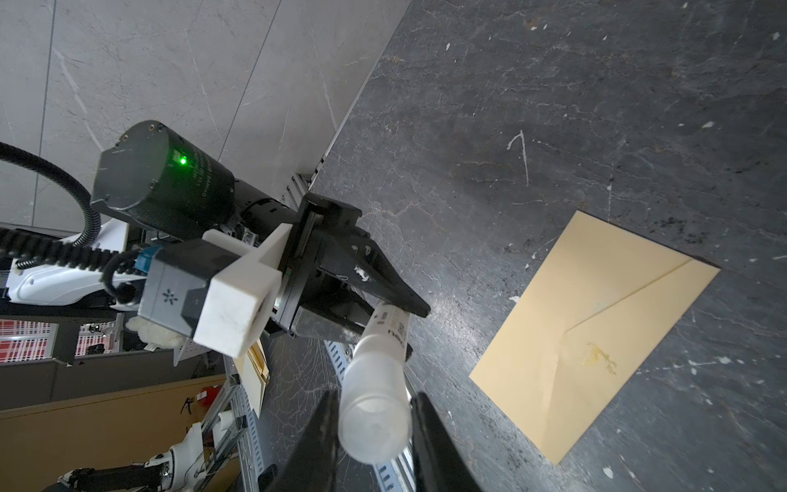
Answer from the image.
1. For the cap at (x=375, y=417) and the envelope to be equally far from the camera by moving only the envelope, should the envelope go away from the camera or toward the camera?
toward the camera
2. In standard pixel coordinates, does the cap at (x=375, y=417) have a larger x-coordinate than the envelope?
no
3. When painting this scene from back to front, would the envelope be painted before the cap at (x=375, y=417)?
yes
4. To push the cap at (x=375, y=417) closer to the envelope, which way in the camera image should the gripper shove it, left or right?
right
